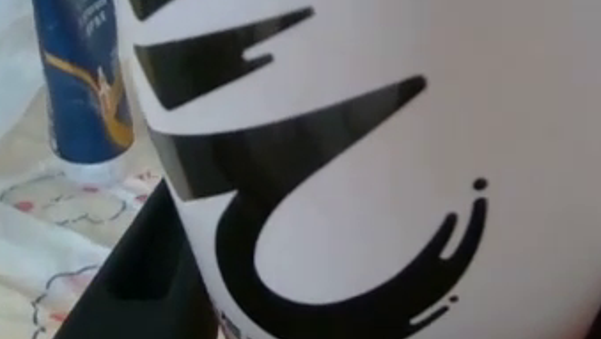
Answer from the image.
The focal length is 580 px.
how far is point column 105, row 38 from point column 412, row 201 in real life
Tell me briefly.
Close to 378 mm.
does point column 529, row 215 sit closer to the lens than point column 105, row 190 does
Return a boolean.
true
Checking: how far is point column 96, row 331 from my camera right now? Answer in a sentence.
The camera is 77 mm from point column 96, row 331.
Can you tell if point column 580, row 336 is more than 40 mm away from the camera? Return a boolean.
true
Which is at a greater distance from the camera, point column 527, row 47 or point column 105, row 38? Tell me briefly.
Point column 105, row 38, by depth.
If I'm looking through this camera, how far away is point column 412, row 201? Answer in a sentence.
It's about 61 mm away.
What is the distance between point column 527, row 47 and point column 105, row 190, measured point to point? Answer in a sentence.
The distance is about 427 mm.
